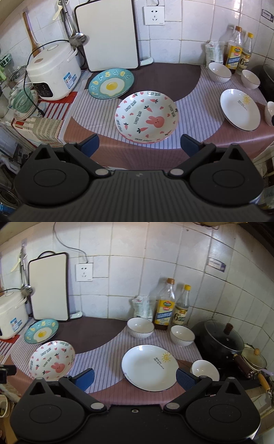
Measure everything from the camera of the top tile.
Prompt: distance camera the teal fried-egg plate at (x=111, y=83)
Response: 54.2 cm

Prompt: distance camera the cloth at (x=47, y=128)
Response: 43.5 cm

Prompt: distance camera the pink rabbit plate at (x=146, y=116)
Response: 41.7 cm

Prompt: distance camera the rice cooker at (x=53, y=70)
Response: 40.6 cm

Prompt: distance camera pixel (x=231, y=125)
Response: 35.8 cm

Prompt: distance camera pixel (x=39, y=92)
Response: 45.4 cm

